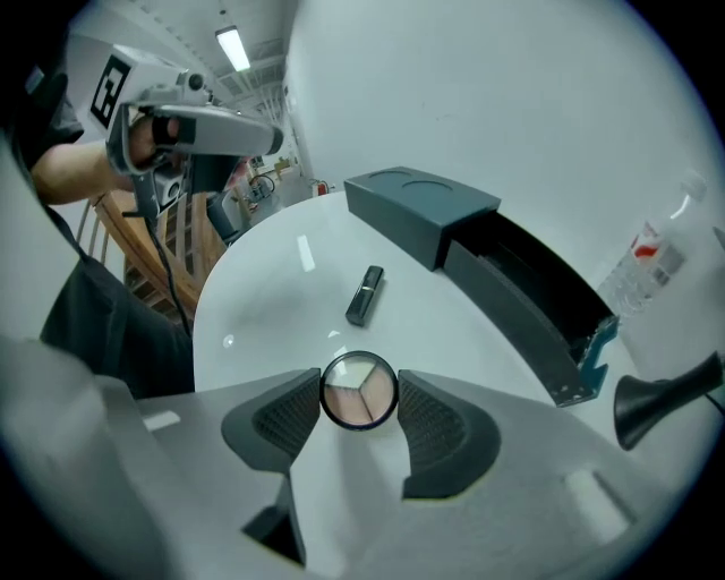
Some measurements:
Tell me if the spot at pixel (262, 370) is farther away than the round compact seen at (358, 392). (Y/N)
Y.
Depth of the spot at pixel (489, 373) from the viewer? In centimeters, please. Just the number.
13
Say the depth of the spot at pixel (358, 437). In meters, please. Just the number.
0.11
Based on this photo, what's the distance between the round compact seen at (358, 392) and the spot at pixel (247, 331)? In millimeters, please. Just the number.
172
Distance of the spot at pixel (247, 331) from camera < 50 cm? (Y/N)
Y.
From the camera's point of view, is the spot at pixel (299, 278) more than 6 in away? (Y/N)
Y.
